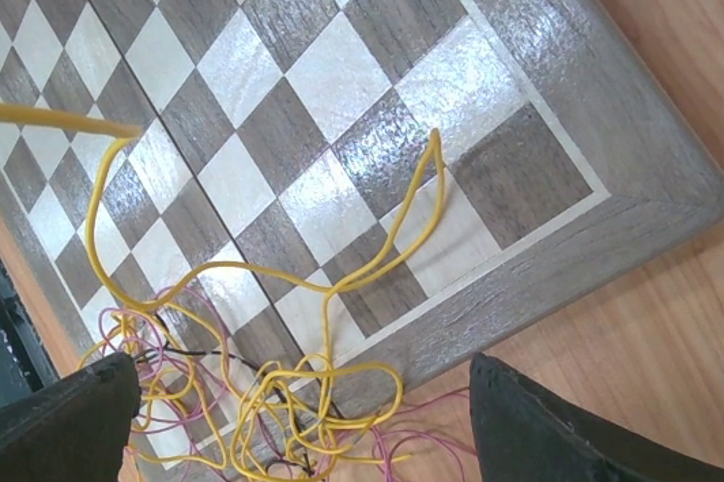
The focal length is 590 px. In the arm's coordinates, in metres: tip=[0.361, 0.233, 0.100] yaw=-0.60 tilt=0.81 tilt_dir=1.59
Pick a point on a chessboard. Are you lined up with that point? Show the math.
Chessboard: pixel (287, 79)
Where the gripper would land, going straight down: (397, 314)
Error right in the picture: about -0.043 m
Error up in the picture: about 0.079 m
Picture right, in the arm's axes = (cos(yaw), sin(yaw)) = (cos(-0.60), sin(-0.60)) = (0.825, -0.565)
Picture up, in the arm's axes = (-sin(yaw), cos(yaw)) = (0.565, 0.825)
Move = error right * picture right + error up * picture up = -0.043 * (0.825, -0.565) + 0.079 * (0.565, 0.825) = (0.009, 0.089) m
Goal = tip + move = (0.361, 0.233) + (0.009, 0.089) = (0.370, 0.322) m
Distance to move = sqrt(0.009^2 + 0.089^2) = 0.089 m
Lined up (within 0.02 m)? 0.089 >= 0.02, so no
